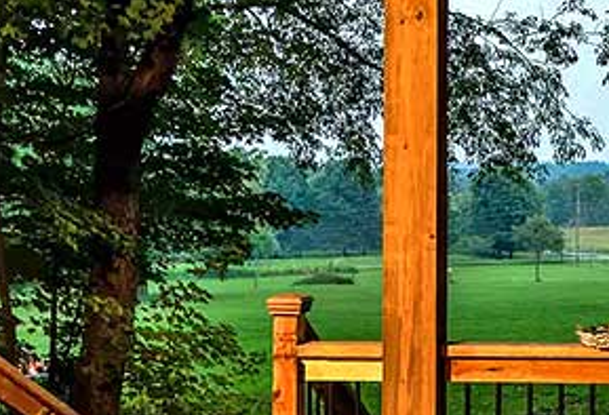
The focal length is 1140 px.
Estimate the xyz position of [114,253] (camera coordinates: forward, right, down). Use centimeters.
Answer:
(857, -137, 34)

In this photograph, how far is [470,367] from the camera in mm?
3671

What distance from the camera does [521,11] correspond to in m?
9.13

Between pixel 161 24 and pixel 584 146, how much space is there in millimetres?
3696

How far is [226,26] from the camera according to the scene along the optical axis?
9.08 metres

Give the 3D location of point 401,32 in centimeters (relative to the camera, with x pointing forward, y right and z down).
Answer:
(359, 31, -55)

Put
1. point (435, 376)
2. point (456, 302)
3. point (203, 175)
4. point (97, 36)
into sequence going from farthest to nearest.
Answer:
1. point (456, 302)
2. point (203, 175)
3. point (97, 36)
4. point (435, 376)

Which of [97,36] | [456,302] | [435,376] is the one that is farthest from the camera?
[456,302]

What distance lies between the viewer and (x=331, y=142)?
9.39 metres

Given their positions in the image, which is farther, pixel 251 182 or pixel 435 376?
pixel 251 182

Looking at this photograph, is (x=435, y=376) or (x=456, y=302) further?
(x=456, y=302)

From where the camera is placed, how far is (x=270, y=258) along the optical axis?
33.9 feet

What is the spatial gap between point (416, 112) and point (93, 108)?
5639mm

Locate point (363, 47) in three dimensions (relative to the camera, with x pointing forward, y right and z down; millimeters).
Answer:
(9241, 481, -1298)

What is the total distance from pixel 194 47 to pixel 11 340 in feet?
8.41

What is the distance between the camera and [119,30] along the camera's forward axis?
330 inches

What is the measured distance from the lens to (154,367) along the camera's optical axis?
29.3 feet

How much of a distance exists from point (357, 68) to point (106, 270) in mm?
2560

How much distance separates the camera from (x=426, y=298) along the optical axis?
3591 millimetres

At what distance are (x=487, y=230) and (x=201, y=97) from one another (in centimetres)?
273

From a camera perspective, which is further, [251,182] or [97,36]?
[251,182]

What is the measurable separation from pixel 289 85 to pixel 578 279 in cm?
344

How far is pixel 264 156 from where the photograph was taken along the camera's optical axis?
9.36 meters
